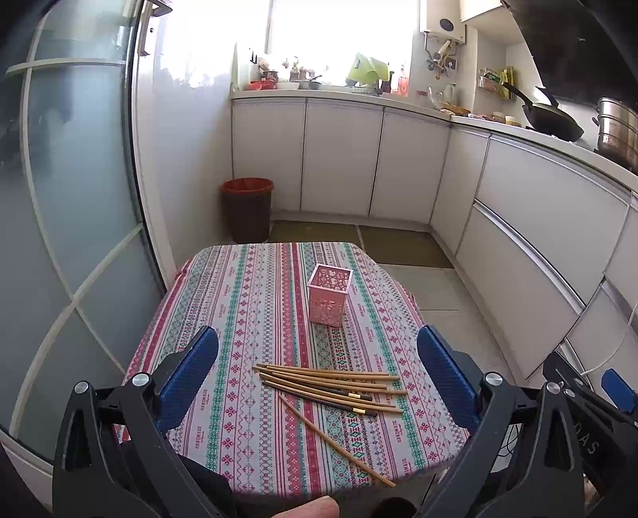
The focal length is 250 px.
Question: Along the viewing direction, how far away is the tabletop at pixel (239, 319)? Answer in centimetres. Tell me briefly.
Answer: The tabletop at pixel (239, 319) is at a depth of 50.3cm.

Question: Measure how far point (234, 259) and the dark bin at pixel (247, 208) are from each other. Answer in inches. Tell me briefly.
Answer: The estimated distance from the dark bin at pixel (247, 208) to point (234, 259) is 20.5in.

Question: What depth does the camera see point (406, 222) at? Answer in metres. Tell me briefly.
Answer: In camera coordinates, point (406, 222) has a depth of 1.472m.

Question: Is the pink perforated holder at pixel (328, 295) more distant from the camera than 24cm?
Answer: Yes

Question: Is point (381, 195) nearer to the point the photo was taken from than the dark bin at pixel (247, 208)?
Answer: No

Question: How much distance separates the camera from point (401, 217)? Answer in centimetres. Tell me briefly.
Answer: The distance between the lens and point (401, 217) is 145.8cm.

